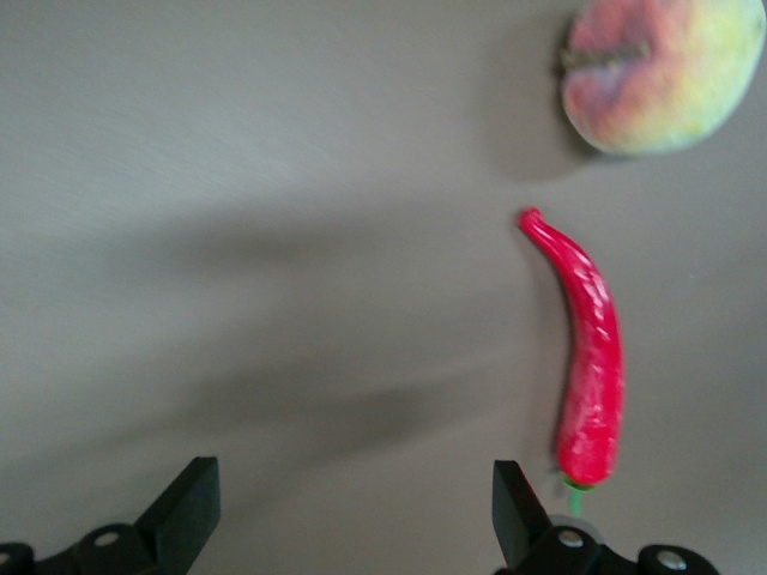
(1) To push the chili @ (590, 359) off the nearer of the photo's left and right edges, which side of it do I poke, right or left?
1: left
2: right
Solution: 1
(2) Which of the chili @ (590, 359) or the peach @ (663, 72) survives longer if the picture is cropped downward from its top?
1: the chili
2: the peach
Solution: 1
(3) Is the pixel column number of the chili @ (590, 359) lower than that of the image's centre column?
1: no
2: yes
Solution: 1
